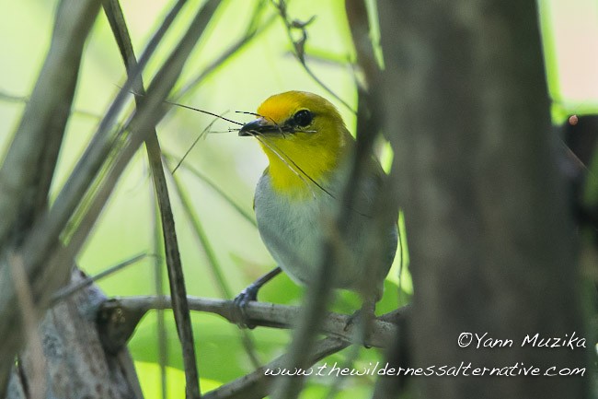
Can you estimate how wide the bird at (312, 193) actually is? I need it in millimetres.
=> about 40 millimeters
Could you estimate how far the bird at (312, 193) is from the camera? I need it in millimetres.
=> about 344 millimeters
